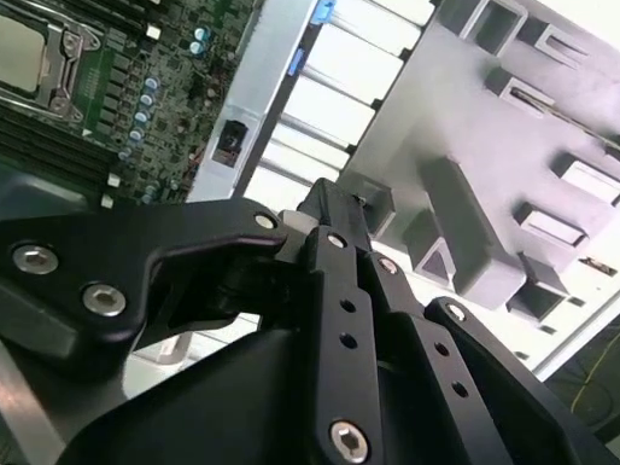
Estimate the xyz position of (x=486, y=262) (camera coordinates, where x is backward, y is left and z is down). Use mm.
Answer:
(-251, -92, 16)

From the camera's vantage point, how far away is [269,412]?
7.3cm

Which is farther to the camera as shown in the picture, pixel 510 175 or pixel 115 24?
pixel 510 175

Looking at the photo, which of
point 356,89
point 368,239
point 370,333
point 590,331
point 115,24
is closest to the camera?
point 370,333

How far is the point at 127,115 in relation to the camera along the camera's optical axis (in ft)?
1.113

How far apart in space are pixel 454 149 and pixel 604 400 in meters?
1.815

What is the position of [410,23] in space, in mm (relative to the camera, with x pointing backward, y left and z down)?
(-324, -68, -141)

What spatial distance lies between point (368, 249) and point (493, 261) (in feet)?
0.461

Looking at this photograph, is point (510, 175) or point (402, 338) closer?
point (402, 338)

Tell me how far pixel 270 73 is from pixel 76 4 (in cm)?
20.3

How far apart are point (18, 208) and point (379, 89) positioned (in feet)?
0.895

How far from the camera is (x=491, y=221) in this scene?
0.396m

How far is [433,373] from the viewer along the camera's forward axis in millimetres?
87

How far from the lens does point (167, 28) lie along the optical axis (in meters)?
0.303

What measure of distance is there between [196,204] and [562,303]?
17.25 inches

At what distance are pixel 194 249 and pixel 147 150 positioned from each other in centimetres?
28.3

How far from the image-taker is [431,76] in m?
0.336

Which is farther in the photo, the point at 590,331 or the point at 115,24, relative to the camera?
the point at 590,331

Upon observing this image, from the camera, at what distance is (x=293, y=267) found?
11.6 centimetres

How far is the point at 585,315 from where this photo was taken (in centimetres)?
45.7

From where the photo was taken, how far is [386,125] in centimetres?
35.6

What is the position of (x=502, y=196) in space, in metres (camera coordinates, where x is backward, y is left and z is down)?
(-0.383, -0.153, -0.029)

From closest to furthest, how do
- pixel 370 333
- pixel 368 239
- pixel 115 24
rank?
pixel 370 333, pixel 368 239, pixel 115 24
